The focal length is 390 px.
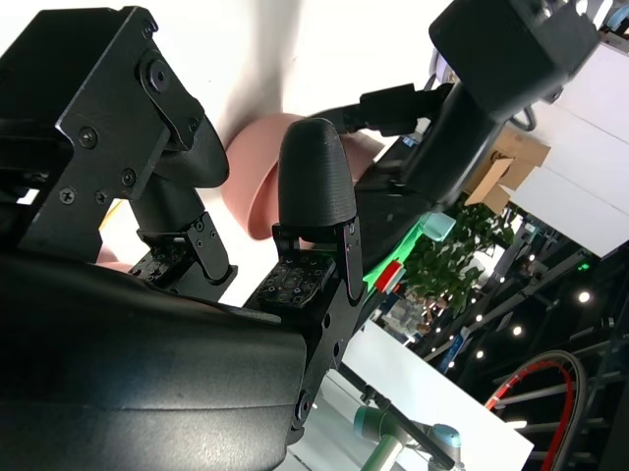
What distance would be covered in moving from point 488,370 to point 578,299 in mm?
1282

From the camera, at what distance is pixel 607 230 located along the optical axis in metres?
2.118

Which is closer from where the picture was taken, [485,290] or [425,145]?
[425,145]

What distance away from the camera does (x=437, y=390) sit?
195.5cm

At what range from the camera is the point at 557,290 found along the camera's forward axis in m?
4.442

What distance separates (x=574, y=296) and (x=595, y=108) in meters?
3.103

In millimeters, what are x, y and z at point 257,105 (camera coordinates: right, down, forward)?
(-52, -115, 335)

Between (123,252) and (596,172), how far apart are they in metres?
2.371

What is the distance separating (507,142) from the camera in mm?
2081

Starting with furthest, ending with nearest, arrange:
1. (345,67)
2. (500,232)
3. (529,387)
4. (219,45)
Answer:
1. (529,387)
2. (500,232)
3. (345,67)
4. (219,45)

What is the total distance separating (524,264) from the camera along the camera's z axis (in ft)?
14.569

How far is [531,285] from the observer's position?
4470 millimetres

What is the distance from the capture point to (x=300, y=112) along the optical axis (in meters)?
0.409

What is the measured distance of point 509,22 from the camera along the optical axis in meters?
0.176

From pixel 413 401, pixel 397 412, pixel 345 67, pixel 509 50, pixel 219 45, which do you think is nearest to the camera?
pixel 509 50

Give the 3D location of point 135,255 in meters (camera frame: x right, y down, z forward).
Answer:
(-0.148, 0.014, 0.314)

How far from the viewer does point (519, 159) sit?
207.7cm

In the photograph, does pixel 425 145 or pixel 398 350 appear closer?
pixel 425 145

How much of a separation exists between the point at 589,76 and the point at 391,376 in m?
1.747

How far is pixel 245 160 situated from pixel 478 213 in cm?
337.9

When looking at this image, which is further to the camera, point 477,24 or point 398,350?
point 398,350

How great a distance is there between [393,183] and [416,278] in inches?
149.08

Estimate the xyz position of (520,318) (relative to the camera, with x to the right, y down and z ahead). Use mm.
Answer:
(2381, 943, 4514)
